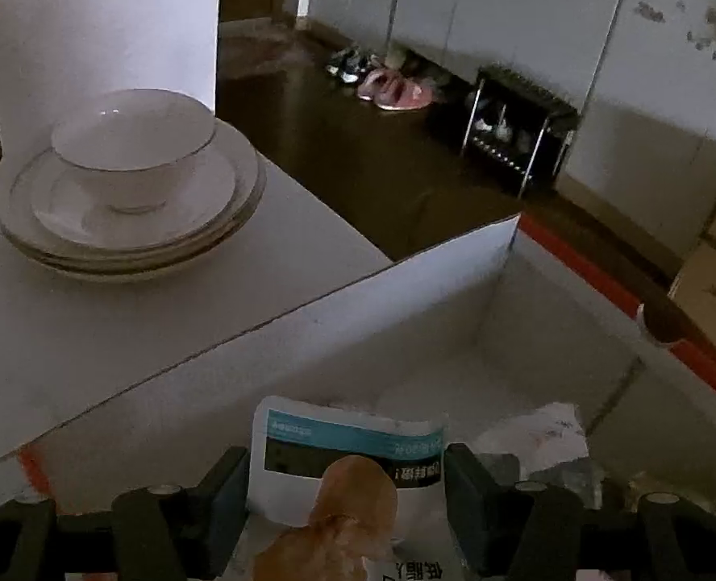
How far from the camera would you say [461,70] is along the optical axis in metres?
2.26

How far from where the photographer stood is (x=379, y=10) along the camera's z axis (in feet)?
8.21

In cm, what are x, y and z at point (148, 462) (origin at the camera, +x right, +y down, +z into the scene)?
(-9.0, 7.3, 24.2)

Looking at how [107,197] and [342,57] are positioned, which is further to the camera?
[342,57]

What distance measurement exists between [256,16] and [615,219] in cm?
211.5

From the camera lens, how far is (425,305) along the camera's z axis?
12.92 inches

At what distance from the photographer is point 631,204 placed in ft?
6.03

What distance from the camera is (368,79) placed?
8.033 ft

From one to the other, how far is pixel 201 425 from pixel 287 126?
2039mm

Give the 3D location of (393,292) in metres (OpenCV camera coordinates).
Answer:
(0.017, 0.001, 0.297)

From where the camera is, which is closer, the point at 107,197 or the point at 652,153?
the point at 107,197

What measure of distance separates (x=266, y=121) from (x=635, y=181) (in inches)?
52.22

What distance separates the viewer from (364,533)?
13.5cm

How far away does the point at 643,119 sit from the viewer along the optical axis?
67.21 inches

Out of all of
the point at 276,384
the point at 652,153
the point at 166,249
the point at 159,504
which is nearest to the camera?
the point at 159,504

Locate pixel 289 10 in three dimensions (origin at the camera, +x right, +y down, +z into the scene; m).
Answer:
(-0.348, -1.465, 2.909)

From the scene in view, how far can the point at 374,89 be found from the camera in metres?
2.42

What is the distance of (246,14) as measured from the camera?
2.88 metres

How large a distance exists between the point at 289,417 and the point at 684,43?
1839 millimetres

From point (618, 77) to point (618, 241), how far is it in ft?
1.78

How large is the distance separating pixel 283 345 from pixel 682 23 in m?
1.76

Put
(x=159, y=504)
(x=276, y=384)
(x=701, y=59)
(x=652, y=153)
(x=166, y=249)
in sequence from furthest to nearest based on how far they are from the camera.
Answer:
1. (x=652, y=153)
2. (x=701, y=59)
3. (x=166, y=249)
4. (x=276, y=384)
5. (x=159, y=504)

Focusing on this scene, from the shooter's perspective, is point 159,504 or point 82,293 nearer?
point 159,504
